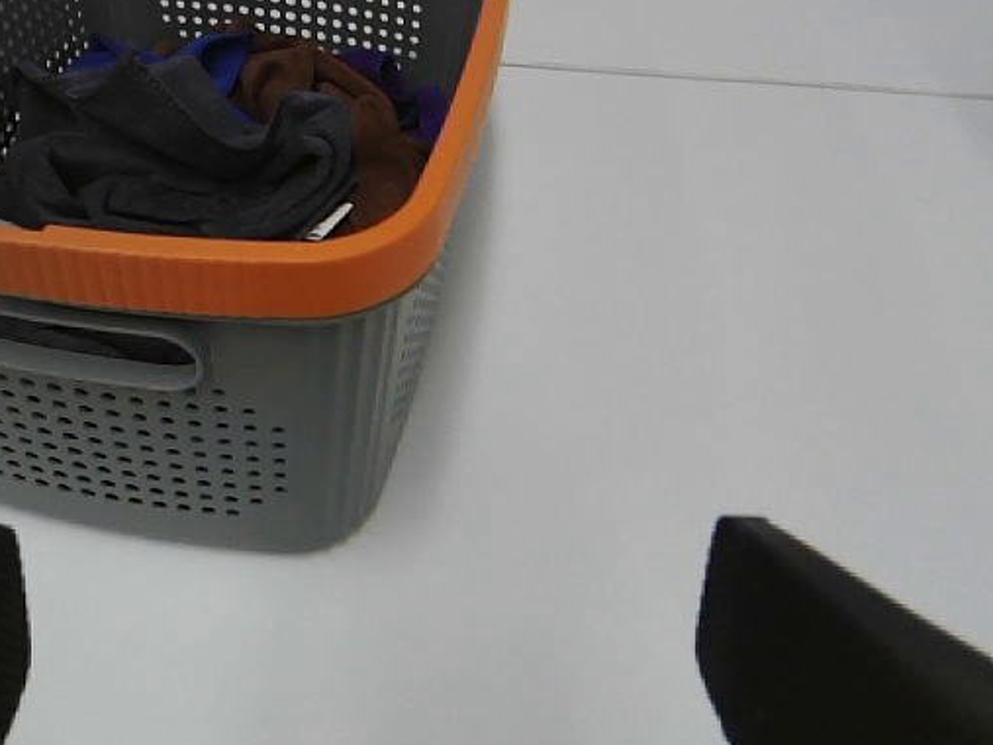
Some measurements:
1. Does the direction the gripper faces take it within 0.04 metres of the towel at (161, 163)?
no
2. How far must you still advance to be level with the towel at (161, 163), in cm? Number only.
35.6
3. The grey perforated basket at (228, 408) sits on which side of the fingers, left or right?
left
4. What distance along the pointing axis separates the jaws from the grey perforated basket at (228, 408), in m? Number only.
0.214
